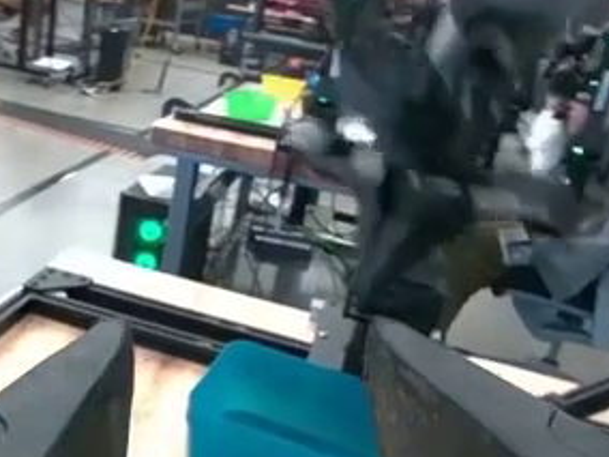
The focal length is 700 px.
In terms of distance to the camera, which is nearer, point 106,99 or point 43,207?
point 43,207

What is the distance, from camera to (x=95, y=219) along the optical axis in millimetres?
3277

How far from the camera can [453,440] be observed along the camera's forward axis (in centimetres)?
8.1

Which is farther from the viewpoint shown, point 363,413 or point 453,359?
point 363,413

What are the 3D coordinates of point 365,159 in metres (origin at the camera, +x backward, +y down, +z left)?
(-0.455, -0.044, -0.037)

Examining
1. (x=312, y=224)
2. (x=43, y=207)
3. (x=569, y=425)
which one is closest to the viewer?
(x=569, y=425)

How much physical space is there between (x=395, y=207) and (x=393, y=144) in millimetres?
39

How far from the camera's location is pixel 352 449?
609 millimetres

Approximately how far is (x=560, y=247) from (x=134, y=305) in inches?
58.62

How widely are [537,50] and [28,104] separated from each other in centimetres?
516.2

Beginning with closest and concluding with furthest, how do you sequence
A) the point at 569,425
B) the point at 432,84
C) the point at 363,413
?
the point at 569,425
the point at 432,84
the point at 363,413

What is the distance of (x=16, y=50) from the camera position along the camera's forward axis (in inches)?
219.28

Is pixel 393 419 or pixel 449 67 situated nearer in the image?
pixel 393 419

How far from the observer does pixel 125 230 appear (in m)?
2.251

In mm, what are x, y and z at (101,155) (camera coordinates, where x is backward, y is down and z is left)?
(-4240, -460, 1277)

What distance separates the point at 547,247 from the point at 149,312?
150.4cm

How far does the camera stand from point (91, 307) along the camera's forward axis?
2.390ft

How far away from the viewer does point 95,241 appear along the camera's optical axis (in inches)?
119.39

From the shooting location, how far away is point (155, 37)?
548.3 centimetres

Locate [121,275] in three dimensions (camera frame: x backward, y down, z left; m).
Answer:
(-0.821, 0.057, 0.223)

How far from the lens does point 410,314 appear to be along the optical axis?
631mm

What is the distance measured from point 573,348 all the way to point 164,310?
5.772ft

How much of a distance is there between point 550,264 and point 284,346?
141.5 centimetres
